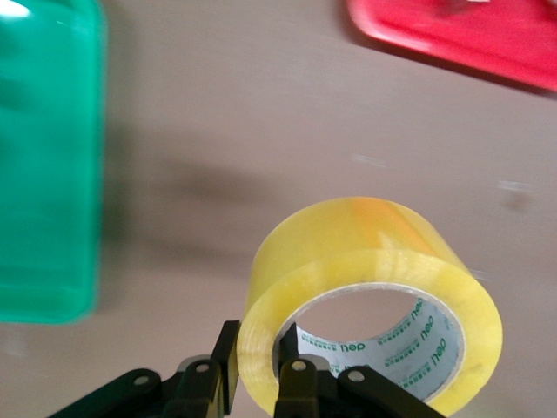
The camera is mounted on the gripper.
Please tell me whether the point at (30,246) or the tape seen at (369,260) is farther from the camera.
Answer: The point at (30,246)
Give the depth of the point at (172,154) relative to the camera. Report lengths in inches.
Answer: 13.7 in
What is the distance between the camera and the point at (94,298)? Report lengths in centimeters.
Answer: 38.8 cm
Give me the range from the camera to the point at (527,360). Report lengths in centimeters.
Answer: 56.3 cm
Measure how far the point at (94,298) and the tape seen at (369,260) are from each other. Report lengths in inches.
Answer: 14.7 in
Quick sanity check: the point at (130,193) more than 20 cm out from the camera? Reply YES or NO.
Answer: YES
